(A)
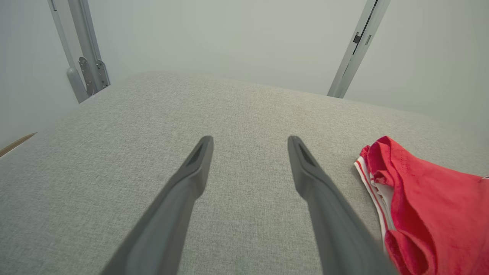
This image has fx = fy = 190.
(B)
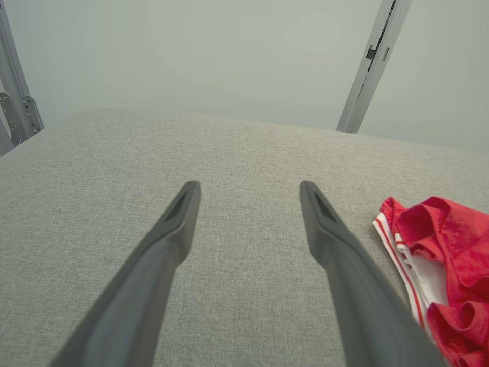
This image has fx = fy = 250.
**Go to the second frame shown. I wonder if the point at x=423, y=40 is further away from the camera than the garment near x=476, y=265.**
yes

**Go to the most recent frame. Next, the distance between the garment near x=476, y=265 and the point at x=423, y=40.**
The 3D distance between the garment near x=476, y=265 and the point at x=423, y=40 comes to 70.2 cm.

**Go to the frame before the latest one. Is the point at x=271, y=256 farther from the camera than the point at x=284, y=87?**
no

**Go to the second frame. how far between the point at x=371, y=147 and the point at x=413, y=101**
The actual distance between the point at x=371, y=147 and the point at x=413, y=101 is close to 47.9 cm.

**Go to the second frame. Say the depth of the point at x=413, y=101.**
The camera sees the point at x=413, y=101 at a depth of 74.8 cm.

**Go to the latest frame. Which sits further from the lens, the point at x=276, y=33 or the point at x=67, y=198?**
Comparing how far the point at x=67, y=198 and the point at x=276, y=33 are from the camera, the farther is the point at x=276, y=33.

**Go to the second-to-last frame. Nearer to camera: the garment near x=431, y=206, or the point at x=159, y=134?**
For the garment near x=431, y=206 versus the point at x=159, y=134, closer to the camera is the garment near x=431, y=206.

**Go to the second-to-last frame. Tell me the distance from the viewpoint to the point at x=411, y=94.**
The point at x=411, y=94 is at a depth of 75.7 cm.

